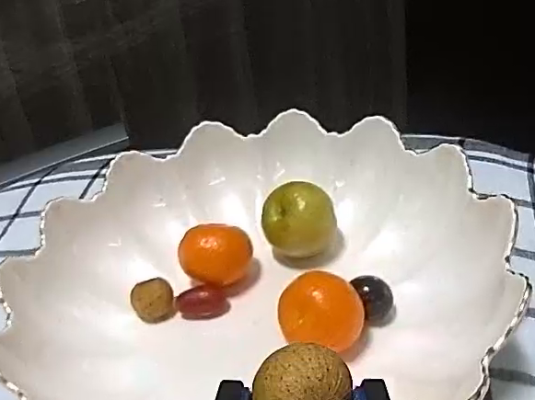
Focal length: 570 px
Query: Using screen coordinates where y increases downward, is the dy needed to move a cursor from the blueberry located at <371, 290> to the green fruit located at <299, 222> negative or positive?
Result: negative
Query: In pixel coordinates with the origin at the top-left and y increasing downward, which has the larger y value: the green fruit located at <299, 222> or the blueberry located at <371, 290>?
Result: the blueberry
